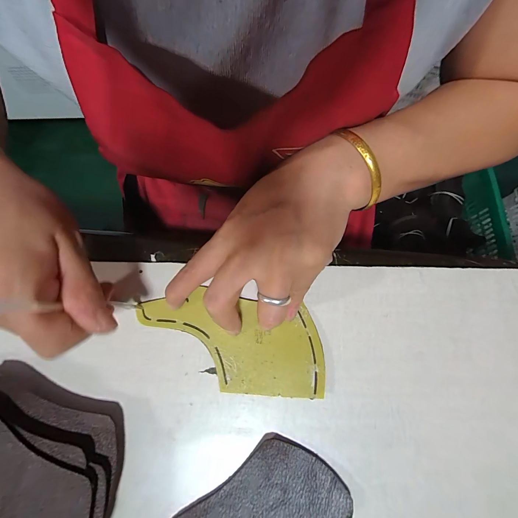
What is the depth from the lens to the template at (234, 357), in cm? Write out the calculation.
Edge pixels: (137, 319), (324, 354)
Real size parallel to the image plane ≈ 14.9 cm
Size in pixels = √((324 - 137)² + (354 - 319)²) = 190 px
Focal length ≈ 280 px
Distance from the camera = focal length × real size / size in pixels = 280 × 14.9 / 190 = 22.0 cm
